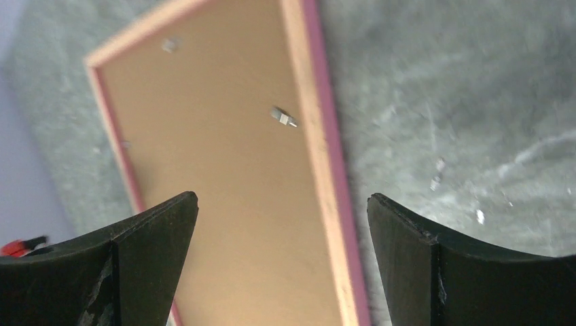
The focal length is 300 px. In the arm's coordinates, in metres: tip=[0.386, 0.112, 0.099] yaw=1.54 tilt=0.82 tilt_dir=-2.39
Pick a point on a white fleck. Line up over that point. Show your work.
White fleck: at (479, 212)
Spot straight below the gripper: (357, 157)
Error right in the image ≈ 0.081 m
Error up in the image ≈ -0.021 m
Image right, in the arm's axes = (cos(yaw), sin(yaw)) = (cos(1.54), sin(1.54)) = (0.031, 1.000)
Image up, in the arm's axes = (-sin(yaw), cos(yaw)) = (-1.000, 0.031)
Move = error right × image right + error up × image up = 0.081 × (0.031, 1.000) + (-0.021) × (-1.000, 0.031) = (0.024, 0.080) m
Target = tip + move = (0.386, 0.112) + (0.024, 0.080) = (0.410, 0.192) m
Length of the move = √(0.024² + 0.080²) = 0.084 m
Already lined up (within 0.02 m)? 0.084 ≥ 0.02, so no
